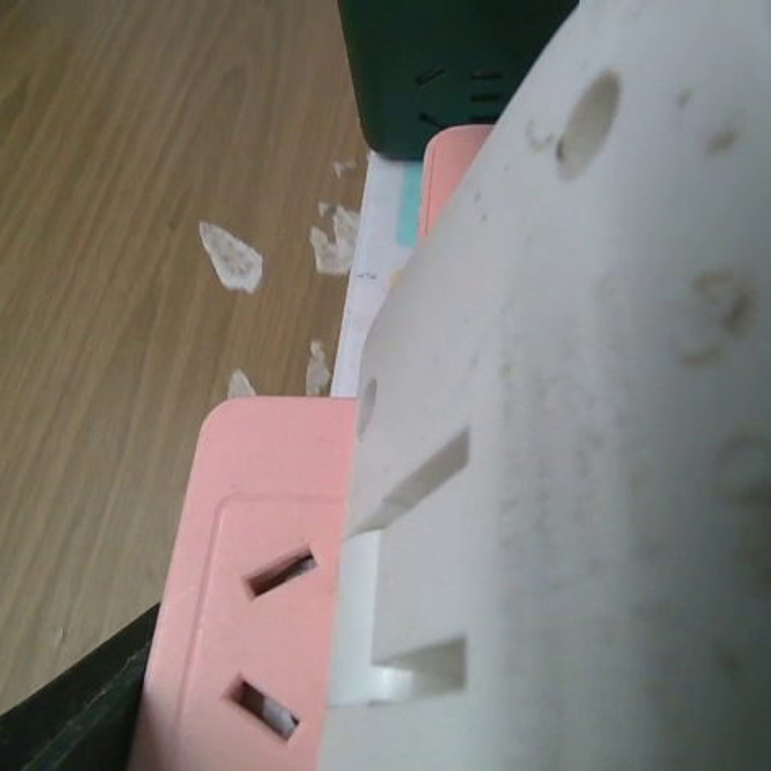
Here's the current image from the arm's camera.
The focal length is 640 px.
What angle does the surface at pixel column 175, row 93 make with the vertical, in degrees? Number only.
90

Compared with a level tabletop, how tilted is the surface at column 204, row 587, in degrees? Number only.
3

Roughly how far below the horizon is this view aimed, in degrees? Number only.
60

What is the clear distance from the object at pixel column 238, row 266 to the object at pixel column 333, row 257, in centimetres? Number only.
1.6

